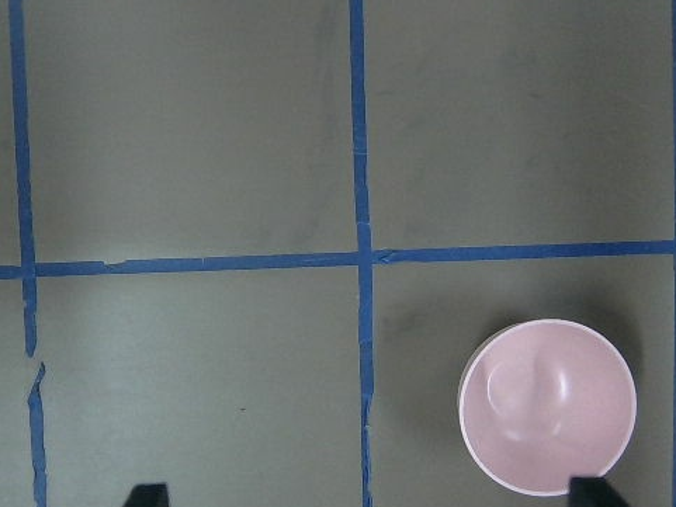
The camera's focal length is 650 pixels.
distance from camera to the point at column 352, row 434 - 48cm
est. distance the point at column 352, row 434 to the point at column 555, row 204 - 23cm
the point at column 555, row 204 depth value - 48cm
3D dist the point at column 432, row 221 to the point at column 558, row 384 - 15cm
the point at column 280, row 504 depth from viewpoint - 48cm
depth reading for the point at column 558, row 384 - 48cm
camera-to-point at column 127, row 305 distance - 47cm
